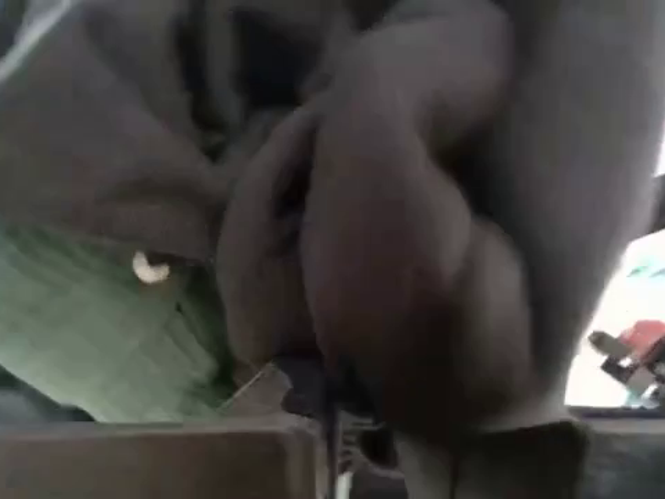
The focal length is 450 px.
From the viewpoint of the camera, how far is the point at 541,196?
0.235 ft

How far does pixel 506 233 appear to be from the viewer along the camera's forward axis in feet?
0.238

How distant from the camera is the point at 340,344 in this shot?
7.4 centimetres

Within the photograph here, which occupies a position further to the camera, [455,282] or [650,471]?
[455,282]

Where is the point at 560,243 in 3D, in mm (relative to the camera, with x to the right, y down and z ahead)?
(36, -1, 71)

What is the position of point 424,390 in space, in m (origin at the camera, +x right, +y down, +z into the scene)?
(0.014, 0.021, 0.068)

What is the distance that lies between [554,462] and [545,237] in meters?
0.042

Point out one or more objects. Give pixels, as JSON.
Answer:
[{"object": "pale button", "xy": [151, 268]}]

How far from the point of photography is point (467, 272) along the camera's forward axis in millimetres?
67

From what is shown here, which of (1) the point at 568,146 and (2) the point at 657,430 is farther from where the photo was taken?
(1) the point at 568,146

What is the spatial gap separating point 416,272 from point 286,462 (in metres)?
0.039

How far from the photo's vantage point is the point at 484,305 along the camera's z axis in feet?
0.222

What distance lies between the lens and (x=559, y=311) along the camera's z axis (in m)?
0.071

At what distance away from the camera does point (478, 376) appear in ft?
0.226

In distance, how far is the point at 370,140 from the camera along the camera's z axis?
0.225ft

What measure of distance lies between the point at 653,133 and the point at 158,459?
80 mm
